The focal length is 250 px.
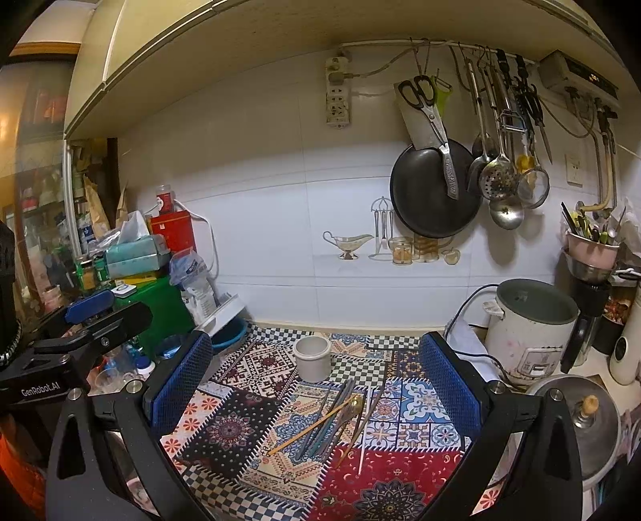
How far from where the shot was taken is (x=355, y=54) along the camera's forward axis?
0.460 meters

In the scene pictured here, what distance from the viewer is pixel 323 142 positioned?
1.894ft

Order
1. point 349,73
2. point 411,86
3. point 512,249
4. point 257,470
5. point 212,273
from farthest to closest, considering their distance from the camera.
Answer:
point 212,273 → point 512,249 → point 349,73 → point 411,86 → point 257,470

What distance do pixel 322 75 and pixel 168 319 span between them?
2.623 feet

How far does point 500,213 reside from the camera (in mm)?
447

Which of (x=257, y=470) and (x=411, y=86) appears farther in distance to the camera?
(x=411, y=86)

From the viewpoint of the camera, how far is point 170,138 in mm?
687

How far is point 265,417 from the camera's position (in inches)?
18.07

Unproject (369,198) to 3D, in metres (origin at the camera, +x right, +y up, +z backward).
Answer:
(0.142, 0.167, -0.595)

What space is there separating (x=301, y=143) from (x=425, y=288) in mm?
513

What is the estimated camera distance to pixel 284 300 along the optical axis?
0.761 metres

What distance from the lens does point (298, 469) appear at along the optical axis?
33.1cm

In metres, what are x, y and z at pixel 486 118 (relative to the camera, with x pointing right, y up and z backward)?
(0.390, 0.330, -0.381)

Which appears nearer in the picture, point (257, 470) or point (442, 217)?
point (257, 470)

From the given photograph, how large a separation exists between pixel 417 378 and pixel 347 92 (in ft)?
2.360

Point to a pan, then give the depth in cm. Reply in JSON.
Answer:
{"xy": [435, 192], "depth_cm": 47.6}

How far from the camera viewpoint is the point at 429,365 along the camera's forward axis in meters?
0.097

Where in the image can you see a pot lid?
(577, 417)

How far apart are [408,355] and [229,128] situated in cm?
82.9

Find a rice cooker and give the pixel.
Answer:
(533, 325)
